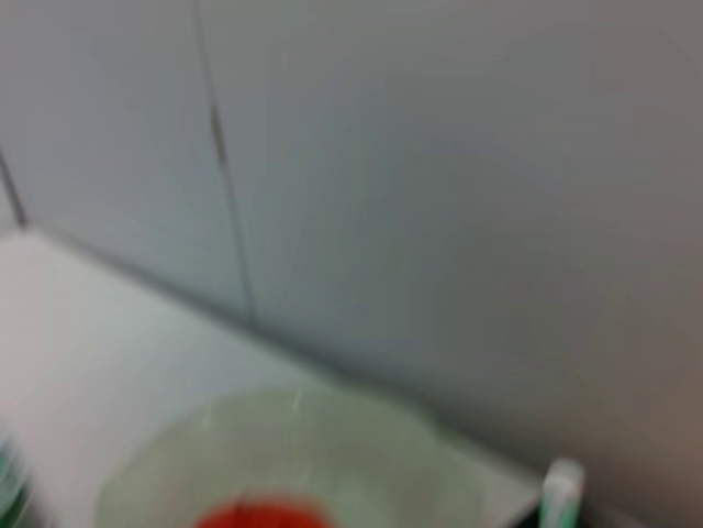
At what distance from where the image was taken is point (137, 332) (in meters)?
0.594

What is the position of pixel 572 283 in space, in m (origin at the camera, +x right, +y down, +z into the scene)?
(0.128, 0.011, 0.401)

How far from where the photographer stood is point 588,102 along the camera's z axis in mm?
343

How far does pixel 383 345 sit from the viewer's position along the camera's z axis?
1.788 ft

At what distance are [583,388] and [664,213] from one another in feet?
0.461

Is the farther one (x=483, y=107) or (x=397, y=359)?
(x=397, y=359)

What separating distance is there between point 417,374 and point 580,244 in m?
0.198

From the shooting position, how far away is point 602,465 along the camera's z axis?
1.519 feet

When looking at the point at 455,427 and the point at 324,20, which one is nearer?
the point at 324,20

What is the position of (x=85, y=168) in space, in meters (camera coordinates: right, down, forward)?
(-0.286, -0.101, 0.700)

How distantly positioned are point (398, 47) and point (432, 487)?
268mm

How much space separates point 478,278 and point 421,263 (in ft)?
0.148

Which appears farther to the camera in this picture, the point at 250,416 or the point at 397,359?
the point at 397,359

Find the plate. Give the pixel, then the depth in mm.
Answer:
(298, 441), 448 mm

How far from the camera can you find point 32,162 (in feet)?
2.518

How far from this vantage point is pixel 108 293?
0.654 metres

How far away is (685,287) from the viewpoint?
360 millimetres

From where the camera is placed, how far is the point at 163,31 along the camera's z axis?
20.34 inches
